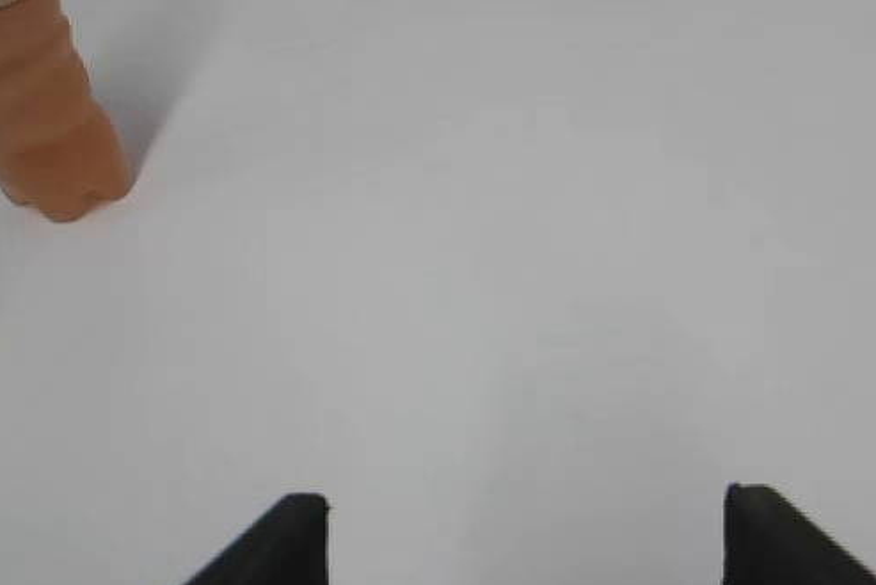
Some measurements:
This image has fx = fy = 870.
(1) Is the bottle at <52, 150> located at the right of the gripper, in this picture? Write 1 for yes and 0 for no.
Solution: 0
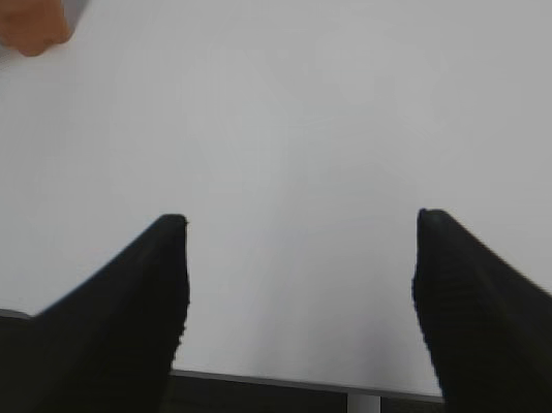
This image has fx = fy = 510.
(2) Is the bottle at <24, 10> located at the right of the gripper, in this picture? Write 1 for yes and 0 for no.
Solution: 0
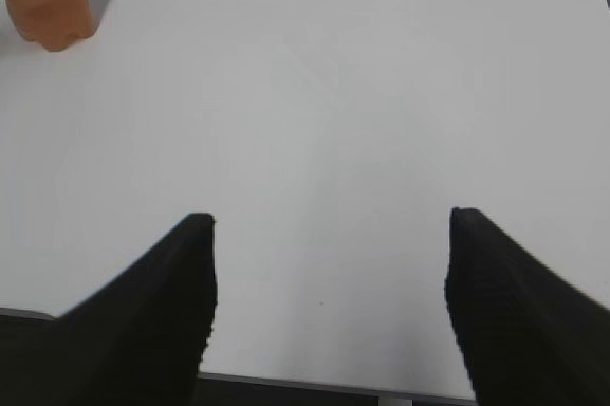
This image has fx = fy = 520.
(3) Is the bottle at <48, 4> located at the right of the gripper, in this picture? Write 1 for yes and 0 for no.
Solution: 0
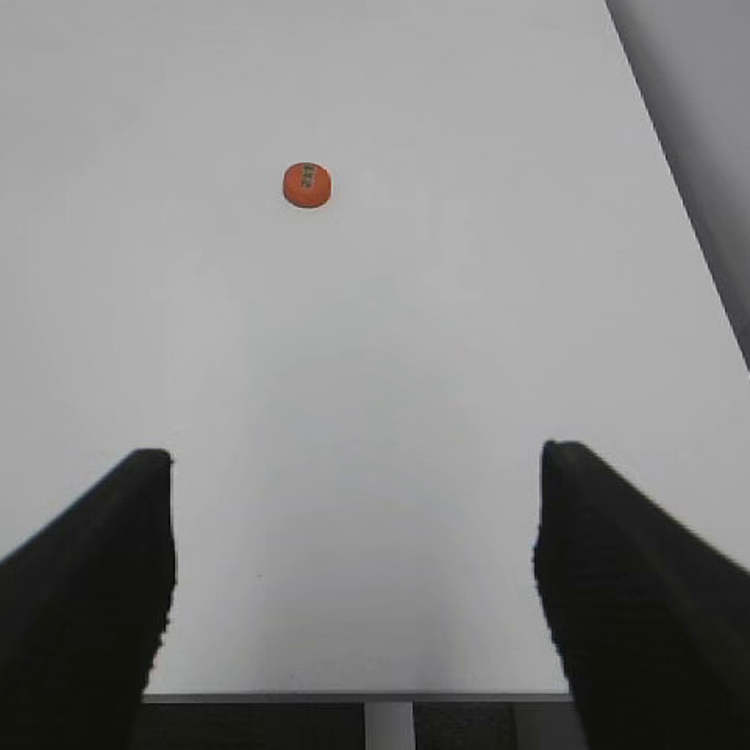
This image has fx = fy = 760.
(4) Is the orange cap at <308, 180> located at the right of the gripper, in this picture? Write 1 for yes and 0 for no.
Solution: 0
